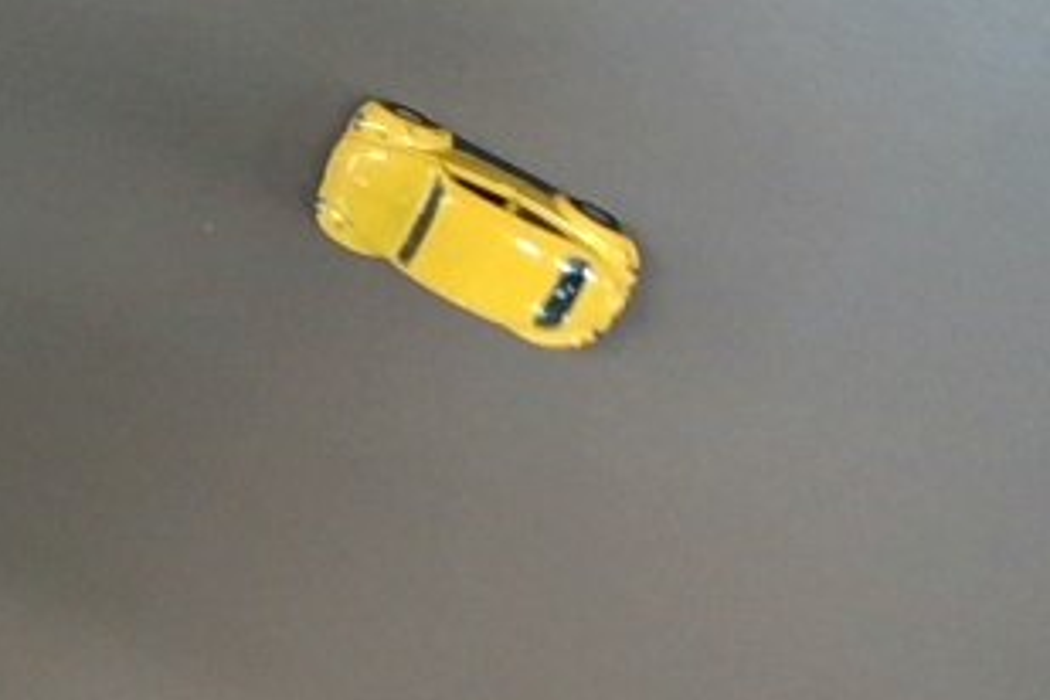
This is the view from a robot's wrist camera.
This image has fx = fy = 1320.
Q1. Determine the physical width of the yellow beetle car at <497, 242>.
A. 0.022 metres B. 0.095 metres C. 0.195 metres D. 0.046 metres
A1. D

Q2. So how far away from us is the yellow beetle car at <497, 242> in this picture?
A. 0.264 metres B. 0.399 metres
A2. B

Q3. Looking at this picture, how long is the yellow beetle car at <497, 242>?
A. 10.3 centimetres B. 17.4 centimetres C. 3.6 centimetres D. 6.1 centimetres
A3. A

